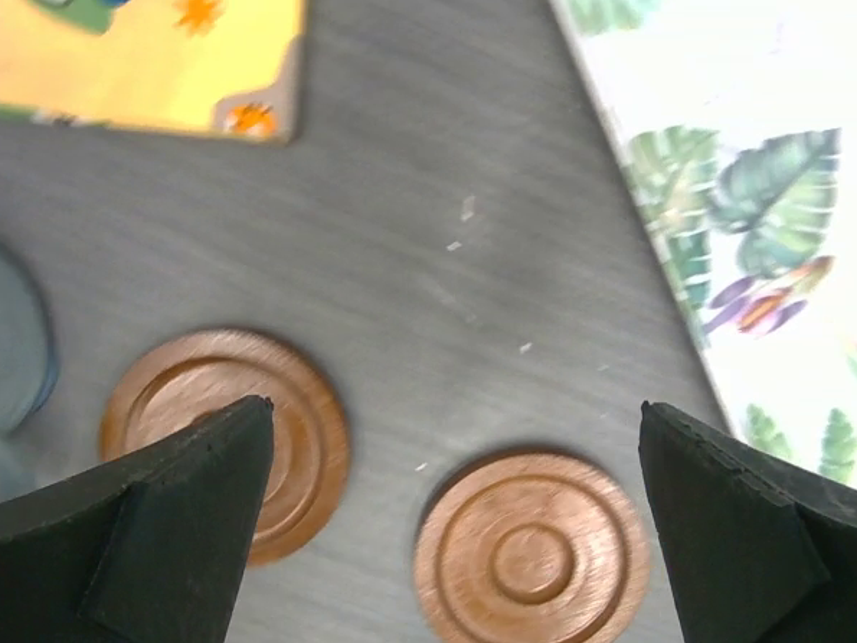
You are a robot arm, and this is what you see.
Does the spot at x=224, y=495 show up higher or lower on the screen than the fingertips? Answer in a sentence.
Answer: The spot at x=224, y=495 is lower in the image.
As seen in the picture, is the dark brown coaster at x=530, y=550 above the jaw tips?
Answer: No.
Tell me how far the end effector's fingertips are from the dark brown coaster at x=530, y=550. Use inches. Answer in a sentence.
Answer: The straight-line distance between the gripper tips and the dark brown coaster at x=530, y=550 is 6.4 inches.
